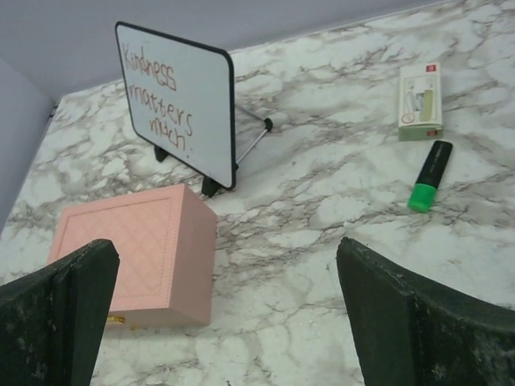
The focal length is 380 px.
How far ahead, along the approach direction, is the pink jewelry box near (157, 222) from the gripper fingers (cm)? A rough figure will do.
approx. 22cm
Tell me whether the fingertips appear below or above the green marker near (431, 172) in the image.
below
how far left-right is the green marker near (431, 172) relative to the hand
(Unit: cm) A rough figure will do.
right: 25cm
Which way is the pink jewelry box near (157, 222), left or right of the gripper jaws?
left
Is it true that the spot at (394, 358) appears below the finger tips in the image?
yes
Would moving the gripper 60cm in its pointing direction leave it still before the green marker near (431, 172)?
no
